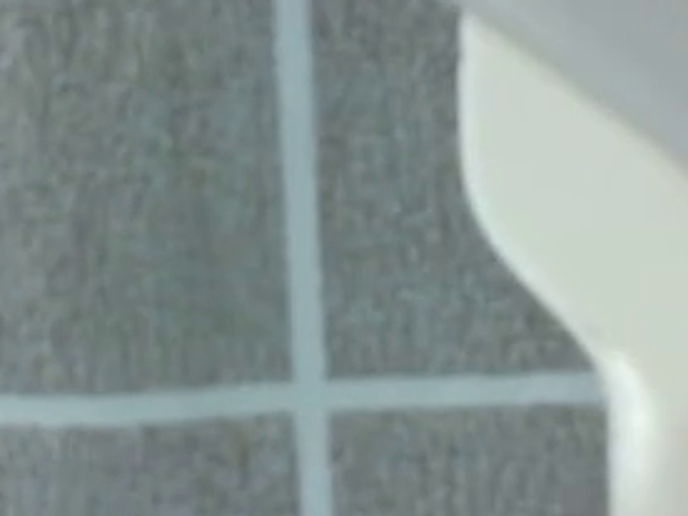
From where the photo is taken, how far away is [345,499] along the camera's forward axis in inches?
5.16

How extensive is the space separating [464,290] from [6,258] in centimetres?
3.8

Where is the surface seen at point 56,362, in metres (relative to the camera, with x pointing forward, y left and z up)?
(0.127, 0.025, -0.009)

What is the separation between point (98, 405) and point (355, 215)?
0.03 metres

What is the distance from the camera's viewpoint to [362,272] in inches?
4.94

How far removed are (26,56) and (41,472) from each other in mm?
36

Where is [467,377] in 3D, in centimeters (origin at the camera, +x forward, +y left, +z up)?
(12.8, -1.0, -1.0)

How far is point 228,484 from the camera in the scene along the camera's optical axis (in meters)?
0.13

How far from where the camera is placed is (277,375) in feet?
0.42

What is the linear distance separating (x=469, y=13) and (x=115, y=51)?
28 millimetres

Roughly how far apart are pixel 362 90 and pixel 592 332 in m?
0.03

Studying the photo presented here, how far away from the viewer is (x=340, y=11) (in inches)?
4.71

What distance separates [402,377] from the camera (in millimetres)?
128

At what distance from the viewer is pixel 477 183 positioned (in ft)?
0.39

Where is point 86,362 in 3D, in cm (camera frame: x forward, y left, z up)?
(12.7, 2.2, -0.9)

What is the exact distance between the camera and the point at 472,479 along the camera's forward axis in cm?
13.0

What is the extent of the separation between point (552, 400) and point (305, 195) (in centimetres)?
2.7

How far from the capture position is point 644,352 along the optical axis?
4.77 inches
